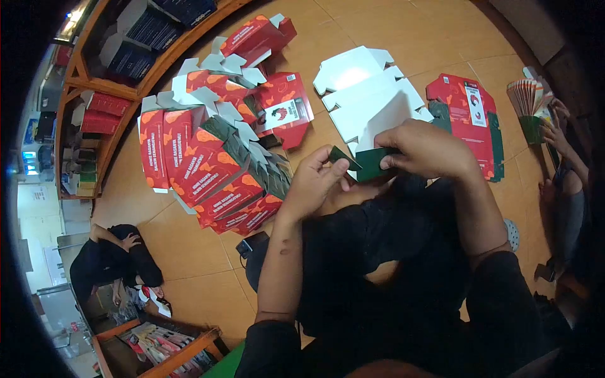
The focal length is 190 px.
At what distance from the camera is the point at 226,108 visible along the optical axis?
15.46 inches

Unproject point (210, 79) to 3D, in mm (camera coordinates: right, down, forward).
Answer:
(-230, -262, 358)

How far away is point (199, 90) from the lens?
0.367 m

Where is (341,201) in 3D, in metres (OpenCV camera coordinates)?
(0.093, 0.031, 0.559)

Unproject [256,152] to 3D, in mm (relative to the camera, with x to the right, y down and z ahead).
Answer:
(-135, -97, 476)

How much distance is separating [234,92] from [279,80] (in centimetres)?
19.4

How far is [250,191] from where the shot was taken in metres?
0.391

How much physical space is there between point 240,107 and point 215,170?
6.50 inches

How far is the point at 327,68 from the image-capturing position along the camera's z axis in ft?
1.820

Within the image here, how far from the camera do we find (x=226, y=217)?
433mm

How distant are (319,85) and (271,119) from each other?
8.08 inches

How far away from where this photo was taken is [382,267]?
1.683 feet

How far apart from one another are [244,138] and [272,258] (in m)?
0.282

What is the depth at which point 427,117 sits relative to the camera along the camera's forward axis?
0.470 meters

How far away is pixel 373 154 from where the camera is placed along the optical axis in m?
0.280

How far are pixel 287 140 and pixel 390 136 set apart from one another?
35.3 cm

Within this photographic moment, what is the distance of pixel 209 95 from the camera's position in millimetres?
369

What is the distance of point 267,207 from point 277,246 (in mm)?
161
